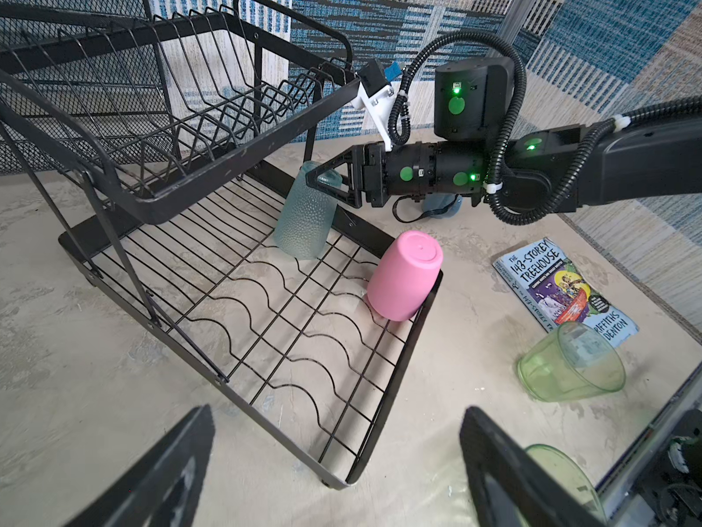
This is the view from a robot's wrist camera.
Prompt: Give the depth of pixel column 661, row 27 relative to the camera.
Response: It's 21.4in away.

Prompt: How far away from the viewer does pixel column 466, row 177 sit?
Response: Depth: 12.6in.

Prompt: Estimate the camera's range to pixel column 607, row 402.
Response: 17.7in, roughly.

